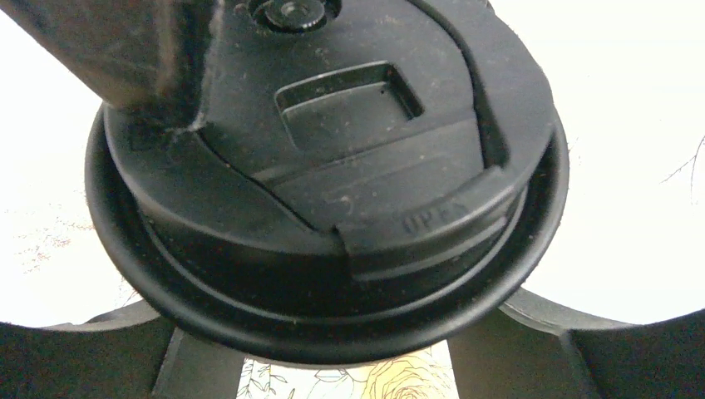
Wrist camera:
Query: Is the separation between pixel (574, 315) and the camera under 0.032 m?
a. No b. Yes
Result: a.
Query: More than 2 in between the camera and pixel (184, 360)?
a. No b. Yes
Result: b.
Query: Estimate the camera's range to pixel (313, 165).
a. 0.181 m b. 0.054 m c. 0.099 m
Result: b.
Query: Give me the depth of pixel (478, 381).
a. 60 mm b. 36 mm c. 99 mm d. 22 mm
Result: c.
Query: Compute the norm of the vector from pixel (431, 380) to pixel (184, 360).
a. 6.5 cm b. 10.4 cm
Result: b.
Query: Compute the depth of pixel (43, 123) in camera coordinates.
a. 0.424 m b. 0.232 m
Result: b.
